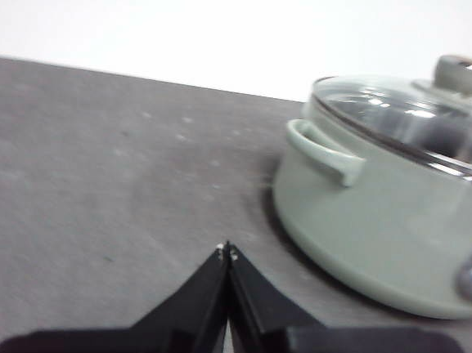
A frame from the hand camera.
- What's the approach distance from the fingertips to the pot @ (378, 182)? Reply in plain English.
- The approach-axis offset between the TCP and the pot is 13.8 centimetres.
- Looking at the image, is the pot situated on the gripper's left or right? Reply in plain English.
- The pot is positioned to the gripper's right.
